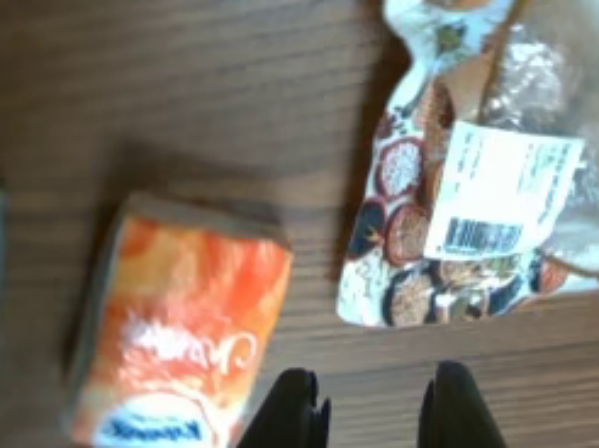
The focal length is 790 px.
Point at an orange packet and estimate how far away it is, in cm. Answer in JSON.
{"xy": [196, 264], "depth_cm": 22.7}
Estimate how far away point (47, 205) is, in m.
0.244
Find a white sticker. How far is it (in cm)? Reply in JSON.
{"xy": [510, 169], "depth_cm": 23.9}
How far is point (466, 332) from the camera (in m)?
0.281
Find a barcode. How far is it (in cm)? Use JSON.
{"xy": [478, 237], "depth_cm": 24.5}
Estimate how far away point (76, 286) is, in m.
0.251
